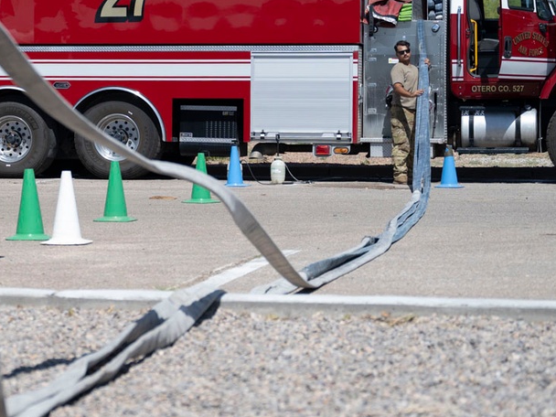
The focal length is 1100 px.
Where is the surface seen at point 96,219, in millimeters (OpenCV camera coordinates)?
(-1759, 102, 10597)

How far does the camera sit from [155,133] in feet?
52.6

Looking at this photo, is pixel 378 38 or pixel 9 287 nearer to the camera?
pixel 9 287

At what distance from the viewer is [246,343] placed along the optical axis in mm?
4636

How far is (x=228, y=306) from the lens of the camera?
5251 mm

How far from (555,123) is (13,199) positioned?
23.9ft

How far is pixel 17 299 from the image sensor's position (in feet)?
17.7

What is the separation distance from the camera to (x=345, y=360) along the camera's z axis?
4.34 meters

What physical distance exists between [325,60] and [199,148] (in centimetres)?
226

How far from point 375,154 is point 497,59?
2.13 metres

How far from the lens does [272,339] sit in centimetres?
470

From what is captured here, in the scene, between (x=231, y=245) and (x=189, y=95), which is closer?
(x=231, y=245)

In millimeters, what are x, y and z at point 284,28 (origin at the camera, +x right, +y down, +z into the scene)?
(97, -2544, 15496)

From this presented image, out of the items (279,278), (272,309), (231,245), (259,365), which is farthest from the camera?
(231,245)

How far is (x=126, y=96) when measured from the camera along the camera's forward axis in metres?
16.1

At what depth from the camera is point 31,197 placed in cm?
905

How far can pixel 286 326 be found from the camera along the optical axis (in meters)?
4.93

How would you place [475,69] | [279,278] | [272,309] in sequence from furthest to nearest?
[475,69]
[279,278]
[272,309]

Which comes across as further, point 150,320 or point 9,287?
point 9,287

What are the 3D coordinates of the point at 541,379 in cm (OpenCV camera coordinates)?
(97, 62, 408)

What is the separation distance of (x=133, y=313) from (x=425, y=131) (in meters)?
9.63

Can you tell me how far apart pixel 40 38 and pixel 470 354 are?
505 inches

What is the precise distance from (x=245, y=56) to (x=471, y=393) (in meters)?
12.1
